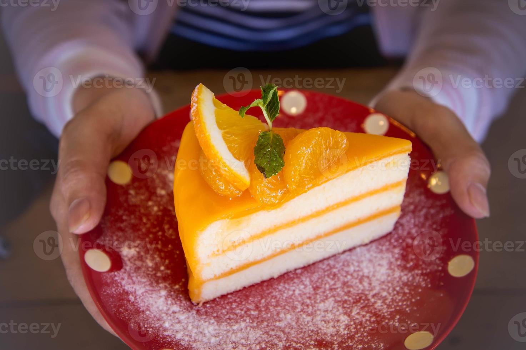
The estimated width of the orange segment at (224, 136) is 3.1 cm.
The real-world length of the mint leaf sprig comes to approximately 4.4 cm.
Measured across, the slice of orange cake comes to 9.3 cm.
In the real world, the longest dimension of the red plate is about 19.9 cm.
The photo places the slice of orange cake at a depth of 30.0 cm.
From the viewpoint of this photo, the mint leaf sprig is 29.0 cm away.
